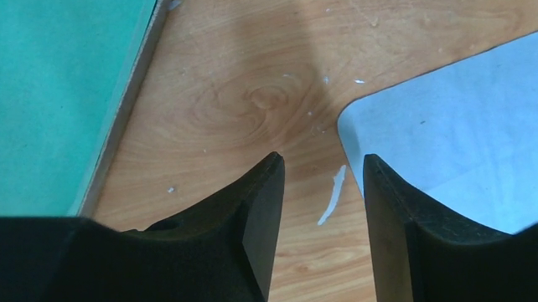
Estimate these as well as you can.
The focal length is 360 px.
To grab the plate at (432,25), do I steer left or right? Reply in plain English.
This image doesn't seem to have a plate in it.
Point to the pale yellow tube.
I don't see the pale yellow tube anywhere in the frame.
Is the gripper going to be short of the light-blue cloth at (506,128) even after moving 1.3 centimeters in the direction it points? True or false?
True
